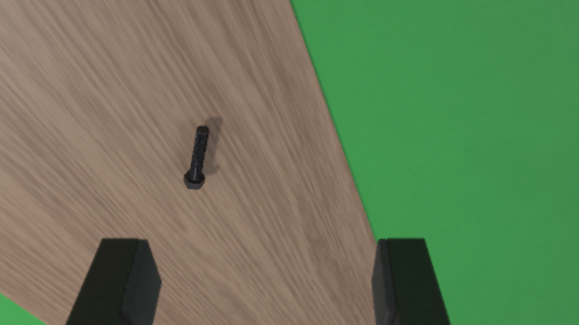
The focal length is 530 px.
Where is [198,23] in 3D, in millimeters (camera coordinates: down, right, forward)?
(-54, -36, 205)

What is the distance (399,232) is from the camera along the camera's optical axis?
32.0 cm

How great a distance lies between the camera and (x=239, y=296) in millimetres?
366

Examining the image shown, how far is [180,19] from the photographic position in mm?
203

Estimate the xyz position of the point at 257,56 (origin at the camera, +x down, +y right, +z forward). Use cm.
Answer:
(-4.4, -1.3, 21.8)

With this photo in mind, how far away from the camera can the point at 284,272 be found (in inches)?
13.60

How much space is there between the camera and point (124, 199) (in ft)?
0.928

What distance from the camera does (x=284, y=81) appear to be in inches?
8.99

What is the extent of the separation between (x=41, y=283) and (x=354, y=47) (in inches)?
10.02

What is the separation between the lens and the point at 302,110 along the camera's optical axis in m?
0.241

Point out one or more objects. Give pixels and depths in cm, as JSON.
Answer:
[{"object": "bolt", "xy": [198, 159], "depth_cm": 25.2}]

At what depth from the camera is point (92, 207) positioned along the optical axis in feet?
0.941

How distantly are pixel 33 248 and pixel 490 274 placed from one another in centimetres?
29.2
